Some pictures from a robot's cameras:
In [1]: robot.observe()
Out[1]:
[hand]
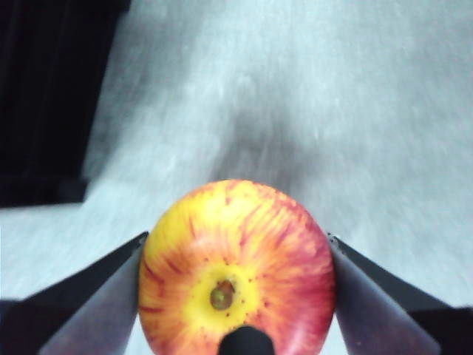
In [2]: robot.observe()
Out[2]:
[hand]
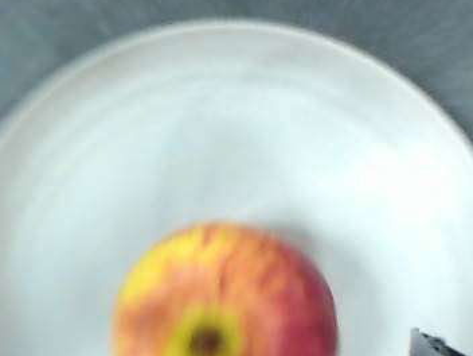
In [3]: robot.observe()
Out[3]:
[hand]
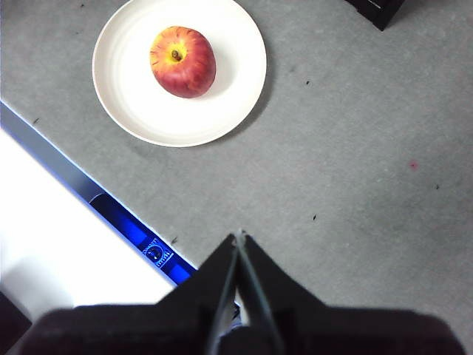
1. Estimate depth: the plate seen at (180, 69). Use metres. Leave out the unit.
0.34
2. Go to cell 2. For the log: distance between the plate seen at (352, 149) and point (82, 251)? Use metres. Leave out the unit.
0.11
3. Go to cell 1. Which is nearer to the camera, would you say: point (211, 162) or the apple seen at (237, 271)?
apple seen at (237, 271)
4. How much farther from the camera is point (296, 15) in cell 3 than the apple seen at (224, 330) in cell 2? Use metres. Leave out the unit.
0.26
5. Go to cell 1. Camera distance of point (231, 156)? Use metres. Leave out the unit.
0.18
